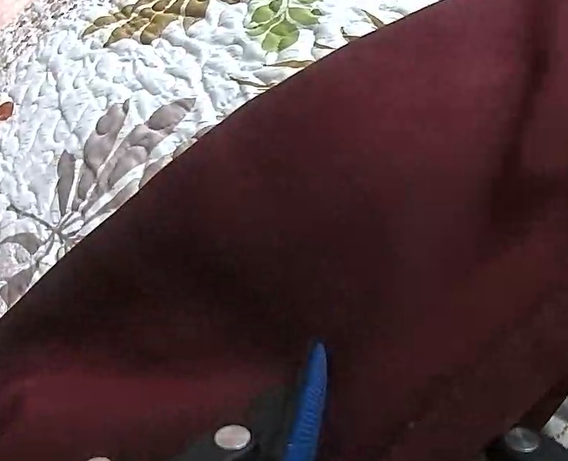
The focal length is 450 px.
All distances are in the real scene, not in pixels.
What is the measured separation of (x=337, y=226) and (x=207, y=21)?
18.5 cm

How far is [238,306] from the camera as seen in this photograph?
0.136 meters

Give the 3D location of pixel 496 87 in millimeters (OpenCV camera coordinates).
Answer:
(74, -52, 143)

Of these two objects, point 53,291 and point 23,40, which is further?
point 23,40

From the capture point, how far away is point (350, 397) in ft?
0.373

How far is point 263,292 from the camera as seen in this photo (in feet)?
0.443

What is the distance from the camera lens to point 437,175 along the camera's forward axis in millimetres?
133

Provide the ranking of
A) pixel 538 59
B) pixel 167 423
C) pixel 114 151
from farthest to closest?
pixel 114 151 > pixel 538 59 > pixel 167 423

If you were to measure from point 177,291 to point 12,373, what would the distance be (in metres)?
0.082

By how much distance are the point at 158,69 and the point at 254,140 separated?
12.4cm

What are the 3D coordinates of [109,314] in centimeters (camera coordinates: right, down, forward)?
(-6.1, 2.7, 14.5)

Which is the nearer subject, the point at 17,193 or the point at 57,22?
the point at 17,193

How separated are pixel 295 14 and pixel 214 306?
0.170 meters

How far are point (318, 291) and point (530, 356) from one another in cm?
6.2

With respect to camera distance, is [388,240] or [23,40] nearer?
[388,240]

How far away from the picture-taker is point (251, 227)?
142mm

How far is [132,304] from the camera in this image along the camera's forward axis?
14.5cm

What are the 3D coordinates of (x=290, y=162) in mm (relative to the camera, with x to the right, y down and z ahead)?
(2, -22, 147)

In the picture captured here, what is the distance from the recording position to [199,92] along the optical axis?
0.218 metres

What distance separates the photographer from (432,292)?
0.120 meters

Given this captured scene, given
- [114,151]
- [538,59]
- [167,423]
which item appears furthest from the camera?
[114,151]

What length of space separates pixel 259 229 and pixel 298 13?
5.80 inches

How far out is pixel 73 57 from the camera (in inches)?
11.37
